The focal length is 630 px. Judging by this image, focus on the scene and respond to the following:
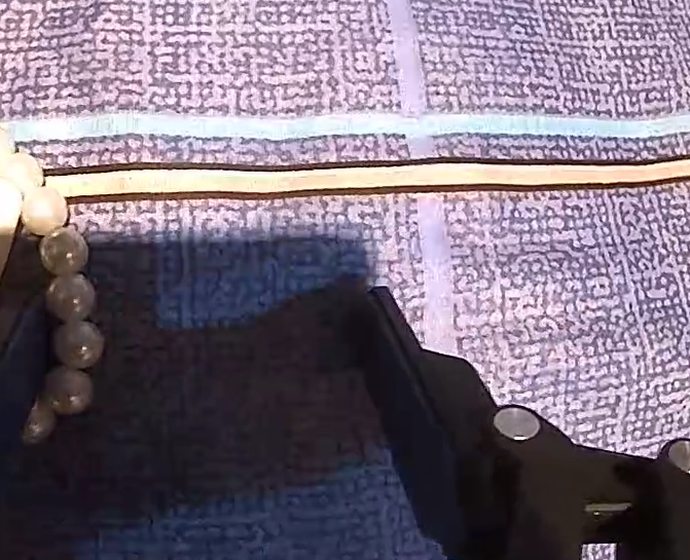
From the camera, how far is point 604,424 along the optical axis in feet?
0.457

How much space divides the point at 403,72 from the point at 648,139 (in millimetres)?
71

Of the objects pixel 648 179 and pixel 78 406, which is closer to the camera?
pixel 78 406

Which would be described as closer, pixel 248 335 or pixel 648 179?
pixel 248 335

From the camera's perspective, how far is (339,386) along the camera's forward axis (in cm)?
12.8

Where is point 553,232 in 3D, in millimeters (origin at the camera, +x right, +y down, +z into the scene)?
(49, -9, 144)

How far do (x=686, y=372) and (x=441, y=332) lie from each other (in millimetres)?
71

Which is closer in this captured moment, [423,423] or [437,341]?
[423,423]

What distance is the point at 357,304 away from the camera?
0.431ft

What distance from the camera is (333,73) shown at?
138 millimetres

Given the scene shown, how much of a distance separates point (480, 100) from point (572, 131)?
1.03 inches

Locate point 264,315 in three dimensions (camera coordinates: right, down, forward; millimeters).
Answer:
(-16, 7, 127)

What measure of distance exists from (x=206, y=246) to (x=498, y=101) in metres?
0.077

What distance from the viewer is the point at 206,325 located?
4.90 inches

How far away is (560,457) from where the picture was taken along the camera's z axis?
0.269 feet

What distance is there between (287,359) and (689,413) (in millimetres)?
106

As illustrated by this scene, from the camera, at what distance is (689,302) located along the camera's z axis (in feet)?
0.488

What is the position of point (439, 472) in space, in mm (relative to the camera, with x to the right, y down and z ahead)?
(14, 28, 88)

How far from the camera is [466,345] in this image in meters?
0.135

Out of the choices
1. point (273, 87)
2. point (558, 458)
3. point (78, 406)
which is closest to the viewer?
point (558, 458)

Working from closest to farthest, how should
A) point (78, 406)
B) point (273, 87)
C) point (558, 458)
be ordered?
point (558, 458), point (78, 406), point (273, 87)

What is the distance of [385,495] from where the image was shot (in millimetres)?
126
